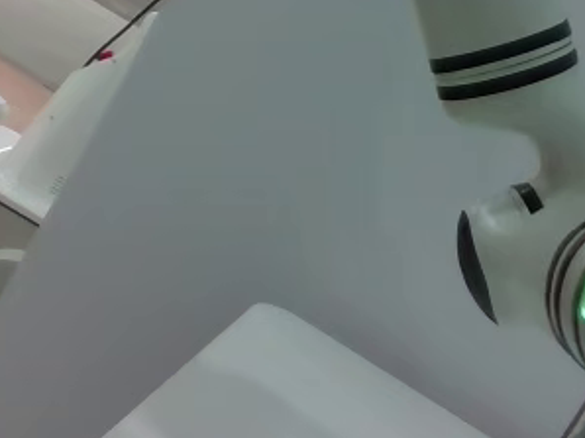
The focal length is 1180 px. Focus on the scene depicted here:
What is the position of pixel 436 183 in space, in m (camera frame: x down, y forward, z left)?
(-0.023, 0.773, -0.094)

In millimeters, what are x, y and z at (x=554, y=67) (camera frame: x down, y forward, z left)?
(-60, 466, -105)

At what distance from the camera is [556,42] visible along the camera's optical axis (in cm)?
46.5

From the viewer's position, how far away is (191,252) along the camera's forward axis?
0.823 meters

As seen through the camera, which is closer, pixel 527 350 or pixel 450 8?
pixel 450 8

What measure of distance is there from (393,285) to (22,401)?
28.1cm

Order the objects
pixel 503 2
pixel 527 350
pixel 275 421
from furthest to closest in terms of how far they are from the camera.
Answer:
pixel 527 350 > pixel 275 421 > pixel 503 2

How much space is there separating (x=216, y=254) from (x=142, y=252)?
0.053 metres

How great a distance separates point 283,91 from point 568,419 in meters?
0.286

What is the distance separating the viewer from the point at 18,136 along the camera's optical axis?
210.9cm

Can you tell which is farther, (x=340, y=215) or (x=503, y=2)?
(x=340, y=215)

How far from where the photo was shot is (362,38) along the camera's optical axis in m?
0.768

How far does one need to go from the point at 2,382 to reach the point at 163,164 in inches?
7.85

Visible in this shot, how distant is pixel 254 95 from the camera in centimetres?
79.2

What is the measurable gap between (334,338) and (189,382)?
0.645 feet

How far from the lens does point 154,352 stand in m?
0.842

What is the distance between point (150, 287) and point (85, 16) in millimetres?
2654

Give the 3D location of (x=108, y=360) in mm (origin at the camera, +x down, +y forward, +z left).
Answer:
(97, 852, 126)

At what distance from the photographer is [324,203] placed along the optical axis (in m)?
0.793

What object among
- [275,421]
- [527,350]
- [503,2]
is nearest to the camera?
[503,2]

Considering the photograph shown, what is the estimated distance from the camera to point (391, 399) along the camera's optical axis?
0.760 metres

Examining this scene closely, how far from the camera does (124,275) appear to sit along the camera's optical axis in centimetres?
83.8

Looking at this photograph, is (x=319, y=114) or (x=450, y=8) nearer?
(x=450, y=8)
